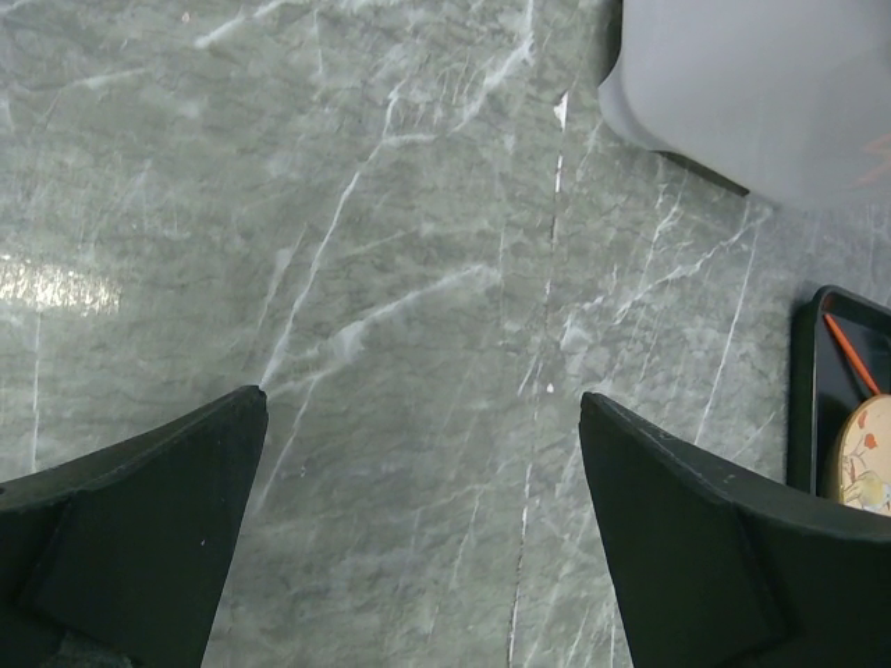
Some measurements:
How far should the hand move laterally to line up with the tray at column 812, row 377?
29.4 cm right
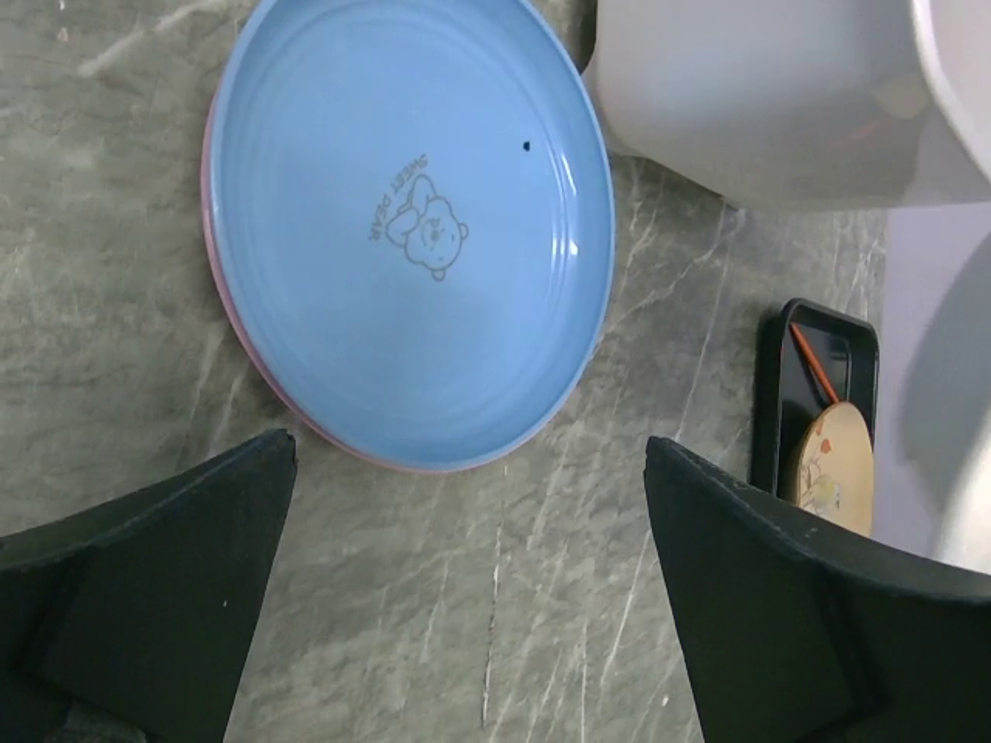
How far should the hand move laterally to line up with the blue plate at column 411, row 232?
3.0 cm left
